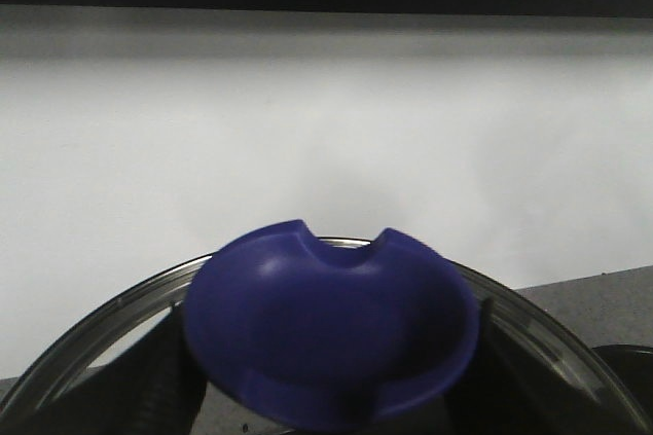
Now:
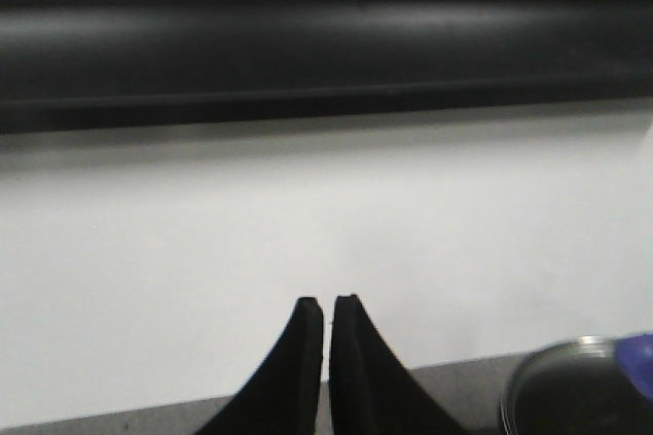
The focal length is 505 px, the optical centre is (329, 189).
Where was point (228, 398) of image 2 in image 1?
hidden
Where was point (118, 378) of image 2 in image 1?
[23, 335]
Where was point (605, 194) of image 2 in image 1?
[610, 131]
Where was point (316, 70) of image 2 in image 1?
out of view
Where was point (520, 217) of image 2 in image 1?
[520, 154]
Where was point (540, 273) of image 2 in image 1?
[526, 214]
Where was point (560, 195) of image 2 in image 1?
[566, 131]
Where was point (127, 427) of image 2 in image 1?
hidden
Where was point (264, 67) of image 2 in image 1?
out of view
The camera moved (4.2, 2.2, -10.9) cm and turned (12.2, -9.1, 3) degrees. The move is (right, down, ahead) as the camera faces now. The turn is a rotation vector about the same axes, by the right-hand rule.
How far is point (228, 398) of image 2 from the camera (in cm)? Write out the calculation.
Same point in image 1: hidden, so can't triangulate
Depth ≈ 52.9 cm
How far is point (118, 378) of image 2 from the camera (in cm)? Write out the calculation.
Same point in image 1: (23, 335)
Lens distortion: small
With the camera's turn undone = (23, 335) rotated by (-12.2, 9.1, -3) degrees = (113, 458)
Disparity in y = 458 - 378 = 80 px
Pixels from centre = 458 - 189 = 269 px
Depth = (focal length * move down - pixels from centre * move ahead) / disparity = (505 * 2.2 - 269 * (-10.9)) / 80 = (1111 - (-2932.1)) / 80 = 4043.1 / 80 = 50.5 cm
